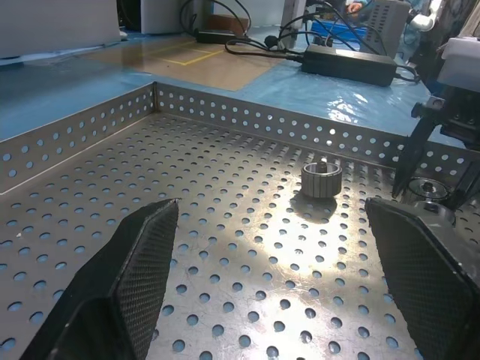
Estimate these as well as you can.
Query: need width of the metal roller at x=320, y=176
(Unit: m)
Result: Probably around 0.033 meters.
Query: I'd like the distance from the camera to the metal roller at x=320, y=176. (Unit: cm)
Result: The metal roller at x=320, y=176 sits about 24.9 centimeters away.
